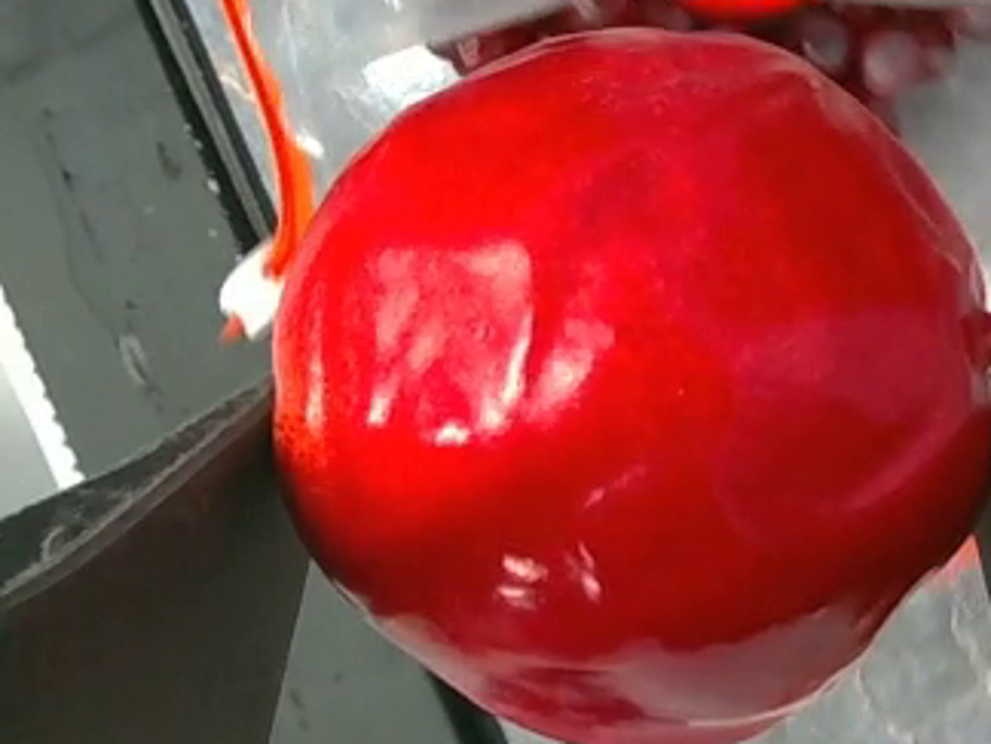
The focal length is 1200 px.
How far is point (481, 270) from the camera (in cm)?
10.7
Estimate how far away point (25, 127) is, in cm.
48.0
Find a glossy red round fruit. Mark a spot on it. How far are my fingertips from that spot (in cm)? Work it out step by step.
Where the fingertips would meet: at (642, 397), depth ~ 14.9 cm
Glossy red round fruit: at (640, 347), depth ~ 10.3 cm
Ahead = object depth - fingertip depth = 10.3 - 14.9 = -4.6 cm
Right of the fingertips ~ 0.0 cm
Down from the fingertips ~ -1.1 cm
Distance = sqrt(ahead**2 + right**2 + down**2) = sqrt((-4.6)**2 + 0.0**2 + (-1.1)**2) = 4.7 cm
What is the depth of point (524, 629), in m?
0.107
